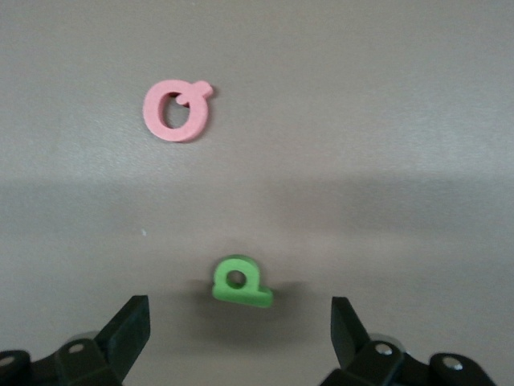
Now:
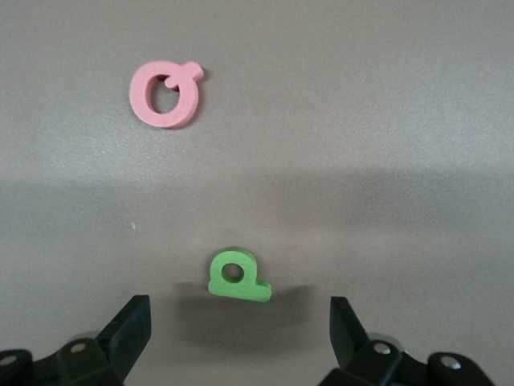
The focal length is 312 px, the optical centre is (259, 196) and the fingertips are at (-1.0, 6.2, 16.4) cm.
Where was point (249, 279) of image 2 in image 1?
[252, 285]
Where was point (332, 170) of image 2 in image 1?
[333, 184]
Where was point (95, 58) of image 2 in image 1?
[112, 75]
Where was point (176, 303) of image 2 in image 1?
[181, 305]
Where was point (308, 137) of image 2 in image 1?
[310, 153]
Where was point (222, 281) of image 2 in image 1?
[225, 286]
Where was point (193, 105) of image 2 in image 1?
[202, 121]
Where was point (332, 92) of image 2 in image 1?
[333, 110]
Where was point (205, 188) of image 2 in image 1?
[212, 199]
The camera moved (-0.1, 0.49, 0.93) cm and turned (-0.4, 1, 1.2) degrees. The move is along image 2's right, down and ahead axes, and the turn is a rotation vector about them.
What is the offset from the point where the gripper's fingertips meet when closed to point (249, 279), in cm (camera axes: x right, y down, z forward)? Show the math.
Same point in image 1: (252, 285)
Lens distortion: small
Corrected for the turn = (252, 285) rotated by (0.4, -1, -1.2) degrees = (248, 283)
Disparity in y = 283 - 279 = 4 px, too small to triangulate
Estimated depth: about 15.9 cm
Right of the camera = (x - centre x) * depth / focal length = (249 - 259) * 15.9 / 312 = -0.5 cm
Down from the camera = (y - centre y) * depth / focal length = (279 - 196) * 15.9 / 312 = 4.2 cm
From the fingertips = (right, down, depth) - fingertips = (-0.5, 4.2, 15.9) - (-1.0, 6.2, 16.4) = (0.5, -2.0, -0.5) cm
Is that point where the fingertips would close? no
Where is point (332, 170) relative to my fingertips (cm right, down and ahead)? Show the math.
Same point in image 1: (333, 184)
Lens distortion: small
Corrected for the turn = (333, 184) rotated by (0.4, -1, -1.2) degrees = (327, 180)
Disparity in y = 180 - 170 = 10 px
Pixels from centre = 180 - 196 = -16 px
Depth = (focal length * move down - pixels from centre * move ahead) / disparity = (312 * 0.49 - (-16) * 0.93) / 10 = (152.88 - (-14.88)) / 10 = 167.76 / 10 = 16.8 cm
Right of the camera = (x - centre x) * depth / focal length = (332 - 259) * 16.8 / 312 = 3.9 cm
Down from the camera = (y - centre y) * depth / focal length = (170 - 196) * 16.8 / 312 = -1.4 cm
From the fingertips = (right, down, depth) - fingertips = (3.9, -1.4, 16.8) - (-1.0, 6.2, 16.4) = (4.9, -7.6, 0.4) cm
Is that point where the fingertips would close? no
